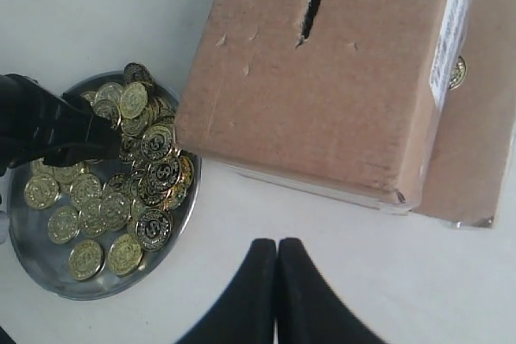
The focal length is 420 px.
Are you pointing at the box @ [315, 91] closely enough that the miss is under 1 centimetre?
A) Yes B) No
B
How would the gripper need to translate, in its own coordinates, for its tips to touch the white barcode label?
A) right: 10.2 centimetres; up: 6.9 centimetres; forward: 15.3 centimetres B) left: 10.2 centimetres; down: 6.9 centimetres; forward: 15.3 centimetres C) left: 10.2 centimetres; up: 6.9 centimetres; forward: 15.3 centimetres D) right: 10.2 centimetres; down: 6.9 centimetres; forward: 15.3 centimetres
A
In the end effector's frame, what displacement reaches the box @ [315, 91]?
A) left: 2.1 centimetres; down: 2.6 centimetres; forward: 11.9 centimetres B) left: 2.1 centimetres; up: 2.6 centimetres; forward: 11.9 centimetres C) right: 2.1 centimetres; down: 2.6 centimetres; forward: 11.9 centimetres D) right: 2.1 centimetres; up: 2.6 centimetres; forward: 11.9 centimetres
D
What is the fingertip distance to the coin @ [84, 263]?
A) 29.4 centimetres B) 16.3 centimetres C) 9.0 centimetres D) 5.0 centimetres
A
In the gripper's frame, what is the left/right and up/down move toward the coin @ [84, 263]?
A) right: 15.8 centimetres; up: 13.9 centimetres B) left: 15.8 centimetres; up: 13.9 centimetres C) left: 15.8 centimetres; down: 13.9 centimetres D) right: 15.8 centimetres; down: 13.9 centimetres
C
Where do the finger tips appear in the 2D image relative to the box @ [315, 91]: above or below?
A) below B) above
A
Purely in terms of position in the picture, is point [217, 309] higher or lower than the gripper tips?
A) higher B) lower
B
